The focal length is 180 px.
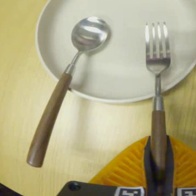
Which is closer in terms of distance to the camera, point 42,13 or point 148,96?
point 148,96

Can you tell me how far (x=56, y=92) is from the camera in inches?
6.28

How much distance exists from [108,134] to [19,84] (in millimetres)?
141

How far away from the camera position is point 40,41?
0.659 feet

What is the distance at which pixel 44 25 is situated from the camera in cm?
20.8

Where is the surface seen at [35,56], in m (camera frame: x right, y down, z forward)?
(-0.091, -0.061, 0.233)

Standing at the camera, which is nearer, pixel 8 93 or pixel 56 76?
pixel 56 76

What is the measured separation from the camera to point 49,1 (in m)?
0.204

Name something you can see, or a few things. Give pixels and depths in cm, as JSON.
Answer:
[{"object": "spoon", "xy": [69, 74], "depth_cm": 17.4}, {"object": "fork", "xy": [157, 58], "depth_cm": 17.2}]

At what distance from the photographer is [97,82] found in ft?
0.665

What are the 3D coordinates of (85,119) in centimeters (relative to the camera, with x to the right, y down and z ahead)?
(-1.6, 2.9, 20.8)

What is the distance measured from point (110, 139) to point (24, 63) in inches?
6.35

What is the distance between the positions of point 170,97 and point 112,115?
72 mm

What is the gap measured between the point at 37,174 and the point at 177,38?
0.276 metres

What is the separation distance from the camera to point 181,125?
0.612 feet

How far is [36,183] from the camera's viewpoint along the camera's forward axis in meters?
0.211

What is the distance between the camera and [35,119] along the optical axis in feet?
0.723

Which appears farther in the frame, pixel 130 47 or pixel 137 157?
pixel 130 47
